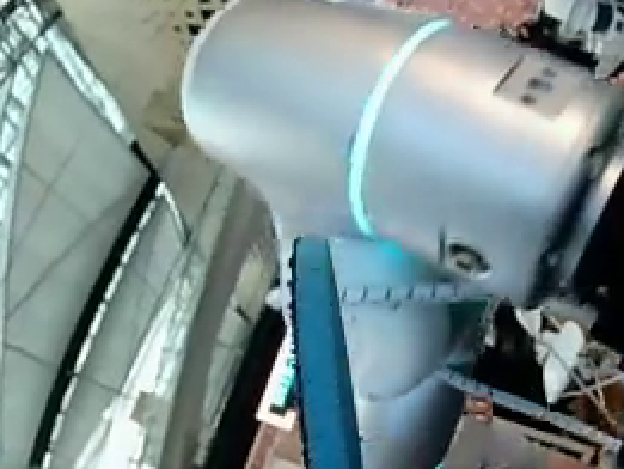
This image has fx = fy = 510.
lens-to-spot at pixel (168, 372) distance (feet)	21.0
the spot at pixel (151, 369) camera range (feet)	20.5
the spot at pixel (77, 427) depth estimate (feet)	17.1
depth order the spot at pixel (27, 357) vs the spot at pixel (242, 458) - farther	spot at pixel (242, 458)
